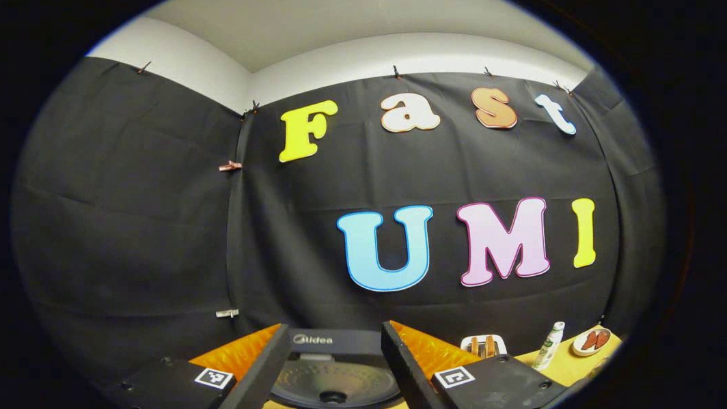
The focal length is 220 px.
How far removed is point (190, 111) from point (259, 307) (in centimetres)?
106.4

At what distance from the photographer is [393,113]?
0.839 metres

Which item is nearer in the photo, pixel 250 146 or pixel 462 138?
pixel 462 138

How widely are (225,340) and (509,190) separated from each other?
1.305m

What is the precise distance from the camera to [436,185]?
0.735 meters

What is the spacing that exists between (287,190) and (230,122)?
1.968 ft

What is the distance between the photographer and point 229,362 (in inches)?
2.54

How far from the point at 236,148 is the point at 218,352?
1157 millimetres

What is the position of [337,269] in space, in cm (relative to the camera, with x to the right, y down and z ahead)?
(-8.8, 26.1, 73.9)

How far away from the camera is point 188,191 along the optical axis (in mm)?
660

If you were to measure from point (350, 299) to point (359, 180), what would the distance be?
491 mm

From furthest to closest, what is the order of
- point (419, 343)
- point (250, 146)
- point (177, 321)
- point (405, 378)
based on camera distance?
point (250, 146)
point (177, 321)
point (419, 343)
point (405, 378)

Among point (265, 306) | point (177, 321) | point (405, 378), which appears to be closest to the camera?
point (405, 378)

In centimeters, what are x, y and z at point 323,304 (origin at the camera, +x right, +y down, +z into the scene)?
(-13.7, 40.7, 69.9)

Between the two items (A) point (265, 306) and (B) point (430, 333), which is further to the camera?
(A) point (265, 306)

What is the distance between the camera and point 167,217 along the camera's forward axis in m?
0.546

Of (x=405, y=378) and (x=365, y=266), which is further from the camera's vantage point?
(x=365, y=266)

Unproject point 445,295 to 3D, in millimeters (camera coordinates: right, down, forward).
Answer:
(282, 332, 633)

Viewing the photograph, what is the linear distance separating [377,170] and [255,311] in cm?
83.1

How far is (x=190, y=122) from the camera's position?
2.238 ft

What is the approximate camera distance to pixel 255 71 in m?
1.277

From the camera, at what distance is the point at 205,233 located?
2.321ft

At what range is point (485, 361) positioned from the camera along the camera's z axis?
6.1 cm
